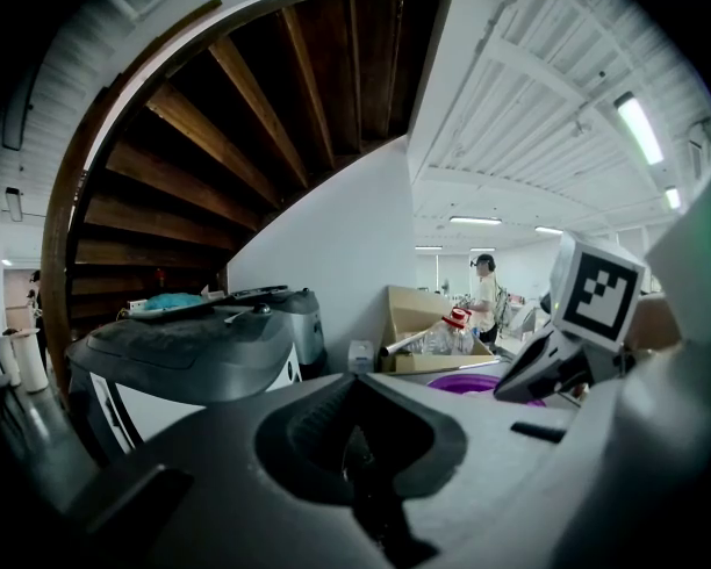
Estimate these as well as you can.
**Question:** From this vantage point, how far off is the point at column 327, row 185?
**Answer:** 1.36m

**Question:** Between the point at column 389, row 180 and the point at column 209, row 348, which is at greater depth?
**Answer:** the point at column 389, row 180

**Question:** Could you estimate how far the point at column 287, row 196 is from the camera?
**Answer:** 1.32m

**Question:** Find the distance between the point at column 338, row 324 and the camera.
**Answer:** 1.44m

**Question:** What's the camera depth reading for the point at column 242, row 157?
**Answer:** 0.76m

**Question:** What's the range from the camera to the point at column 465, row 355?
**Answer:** 0.69m

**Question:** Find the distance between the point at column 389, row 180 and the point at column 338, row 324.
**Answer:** 1.33m

